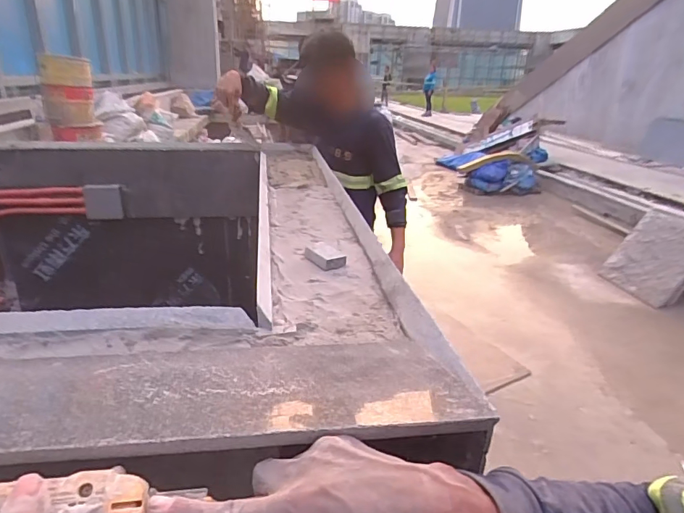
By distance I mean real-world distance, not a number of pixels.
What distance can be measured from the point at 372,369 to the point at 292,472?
6.54 inches

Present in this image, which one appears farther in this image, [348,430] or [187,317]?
[187,317]

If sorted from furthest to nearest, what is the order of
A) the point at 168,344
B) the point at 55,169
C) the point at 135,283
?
the point at 135,283, the point at 55,169, the point at 168,344

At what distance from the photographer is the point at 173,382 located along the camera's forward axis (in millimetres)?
408

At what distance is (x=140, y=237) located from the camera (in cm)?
165.0

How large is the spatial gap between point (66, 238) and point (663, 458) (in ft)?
8.184

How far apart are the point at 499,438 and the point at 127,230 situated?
1.741 meters

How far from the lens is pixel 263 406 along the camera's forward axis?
35.3 cm

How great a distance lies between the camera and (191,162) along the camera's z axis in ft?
5.086

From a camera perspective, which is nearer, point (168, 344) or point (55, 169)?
point (168, 344)

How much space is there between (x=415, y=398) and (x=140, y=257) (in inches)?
61.74

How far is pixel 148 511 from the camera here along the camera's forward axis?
0.263 metres

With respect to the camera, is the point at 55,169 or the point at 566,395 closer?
the point at 55,169

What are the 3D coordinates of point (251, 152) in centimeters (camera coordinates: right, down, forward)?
(-32.5, -36.8, 157.7)

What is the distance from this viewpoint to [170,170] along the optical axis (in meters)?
1.550

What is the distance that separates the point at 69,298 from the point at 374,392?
5.613 feet

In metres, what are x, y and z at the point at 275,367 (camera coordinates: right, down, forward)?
(-0.067, 0.112, 0.448)

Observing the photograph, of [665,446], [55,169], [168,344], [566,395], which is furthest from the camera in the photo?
[566,395]

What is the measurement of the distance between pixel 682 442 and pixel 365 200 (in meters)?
1.678

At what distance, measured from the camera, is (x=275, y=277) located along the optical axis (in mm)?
712

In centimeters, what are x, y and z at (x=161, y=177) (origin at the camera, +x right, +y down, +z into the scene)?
(-63.5, -27.6, 155.3)

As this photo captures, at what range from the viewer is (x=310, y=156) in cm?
164.4

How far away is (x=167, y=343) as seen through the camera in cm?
52.8
